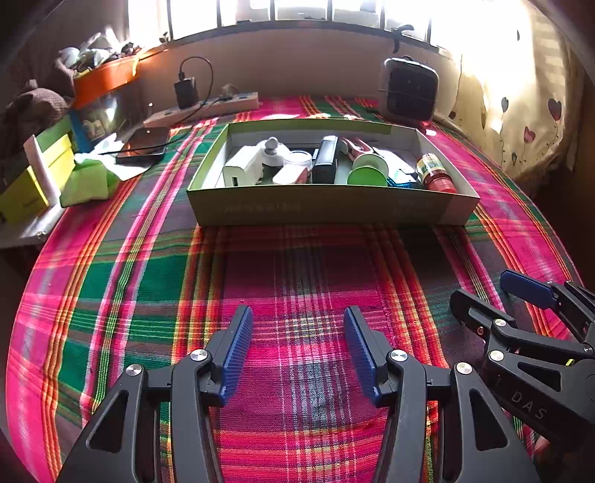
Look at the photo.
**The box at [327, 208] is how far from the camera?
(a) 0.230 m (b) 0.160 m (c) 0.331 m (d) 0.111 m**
b

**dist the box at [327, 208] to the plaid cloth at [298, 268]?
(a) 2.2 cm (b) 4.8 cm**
b

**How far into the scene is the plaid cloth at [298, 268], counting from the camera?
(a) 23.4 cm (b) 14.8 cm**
b

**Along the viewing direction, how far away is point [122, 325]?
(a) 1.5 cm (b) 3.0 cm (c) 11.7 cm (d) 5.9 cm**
c

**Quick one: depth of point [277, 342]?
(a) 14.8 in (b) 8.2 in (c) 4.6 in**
c

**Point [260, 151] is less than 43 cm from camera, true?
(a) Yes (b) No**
a

